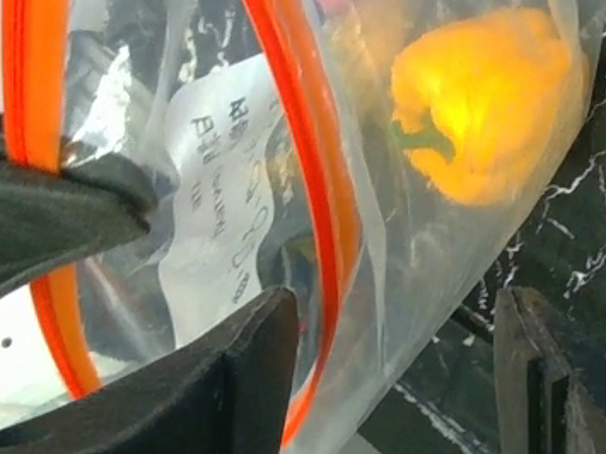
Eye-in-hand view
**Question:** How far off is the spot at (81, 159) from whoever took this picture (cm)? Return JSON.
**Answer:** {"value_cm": 16.6}

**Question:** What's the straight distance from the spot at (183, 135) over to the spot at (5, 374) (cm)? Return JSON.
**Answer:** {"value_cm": 30.3}

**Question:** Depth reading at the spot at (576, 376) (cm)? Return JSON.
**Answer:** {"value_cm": 9.0}

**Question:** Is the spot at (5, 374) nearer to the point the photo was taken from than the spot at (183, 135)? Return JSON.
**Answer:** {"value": false}

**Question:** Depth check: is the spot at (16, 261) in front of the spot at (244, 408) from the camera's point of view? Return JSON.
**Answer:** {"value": false}

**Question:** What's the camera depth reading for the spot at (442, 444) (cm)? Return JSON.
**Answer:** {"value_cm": 44.2}

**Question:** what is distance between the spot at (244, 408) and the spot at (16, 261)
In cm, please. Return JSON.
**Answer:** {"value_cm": 9.4}

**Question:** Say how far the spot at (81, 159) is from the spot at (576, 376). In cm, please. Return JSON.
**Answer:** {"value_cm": 11.6}

